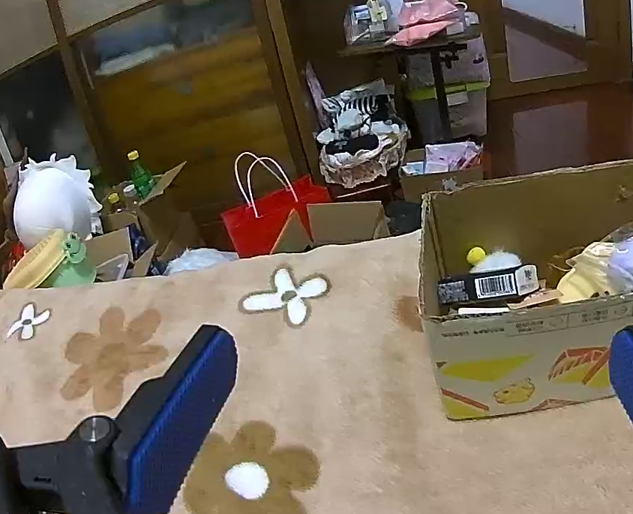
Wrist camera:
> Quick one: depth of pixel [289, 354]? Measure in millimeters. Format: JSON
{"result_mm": 411}
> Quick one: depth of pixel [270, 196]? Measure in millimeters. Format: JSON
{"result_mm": 995}
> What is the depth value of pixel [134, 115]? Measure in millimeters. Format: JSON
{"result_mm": 1440}
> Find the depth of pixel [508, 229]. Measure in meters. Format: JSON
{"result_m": 0.351}
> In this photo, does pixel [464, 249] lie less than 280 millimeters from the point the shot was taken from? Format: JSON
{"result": false}
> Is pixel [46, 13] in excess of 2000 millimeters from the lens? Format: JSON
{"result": false}
